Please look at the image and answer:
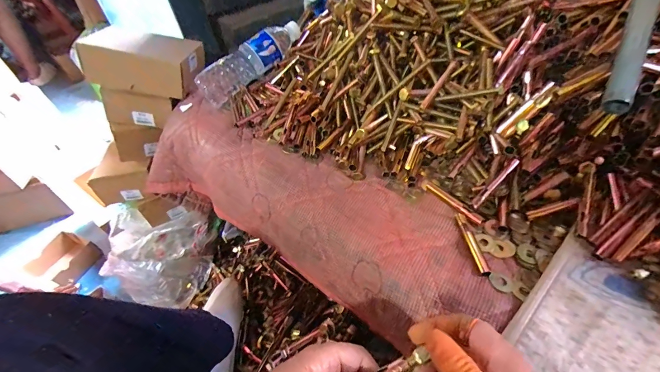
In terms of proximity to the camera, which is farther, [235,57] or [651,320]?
[235,57]

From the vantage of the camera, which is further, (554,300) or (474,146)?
(474,146)

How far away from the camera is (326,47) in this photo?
577 millimetres

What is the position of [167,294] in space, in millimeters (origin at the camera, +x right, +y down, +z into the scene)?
(-390, 261, 752)

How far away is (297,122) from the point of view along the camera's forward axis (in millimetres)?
514

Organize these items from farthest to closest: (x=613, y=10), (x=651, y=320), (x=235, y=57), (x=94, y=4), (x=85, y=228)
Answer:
(x=94, y=4), (x=85, y=228), (x=235, y=57), (x=613, y=10), (x=651, y=320)

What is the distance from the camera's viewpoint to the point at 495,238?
14.47 inches

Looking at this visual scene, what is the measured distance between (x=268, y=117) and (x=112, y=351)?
389 millimetres

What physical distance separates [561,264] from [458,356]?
0.194 metres

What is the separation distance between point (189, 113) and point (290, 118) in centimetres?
19.4

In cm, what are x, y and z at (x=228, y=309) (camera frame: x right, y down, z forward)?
(-18.5, 22.4, 56.9)

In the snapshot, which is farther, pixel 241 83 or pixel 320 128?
pixel 241 83

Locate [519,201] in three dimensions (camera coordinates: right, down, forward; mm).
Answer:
(231, 19, 380)

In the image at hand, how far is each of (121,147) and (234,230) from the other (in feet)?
1.369

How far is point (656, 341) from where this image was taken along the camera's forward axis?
271 millimetres

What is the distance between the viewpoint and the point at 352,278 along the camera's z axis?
0.381 metres

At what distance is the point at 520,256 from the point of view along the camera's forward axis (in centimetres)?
34.8

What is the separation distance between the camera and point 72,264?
36.05 inches

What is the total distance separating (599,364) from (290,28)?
25.15 inches

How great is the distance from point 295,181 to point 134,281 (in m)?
0.541

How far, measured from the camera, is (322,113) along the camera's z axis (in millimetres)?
498

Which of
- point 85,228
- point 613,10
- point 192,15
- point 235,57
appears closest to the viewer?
point 613,10

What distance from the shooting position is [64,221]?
105.5 centimetres
